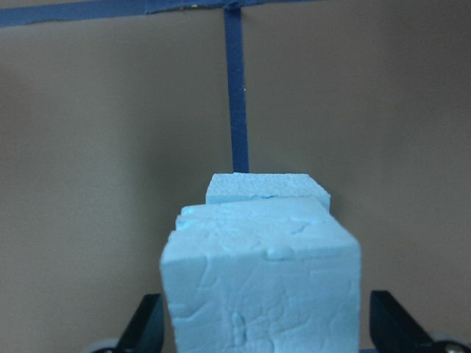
[request] Determine the displacement, expressed in the gripper frame, that brings the fingertips to the block at pixel 236,187.
(A) 1.3 centimetres left, 5.0 centimetres up, 2.3 centimetres forward
(B) 1.3 centimetres left, 5.0 centimetres down, 2.3 centimetres forward
[reply] (A)
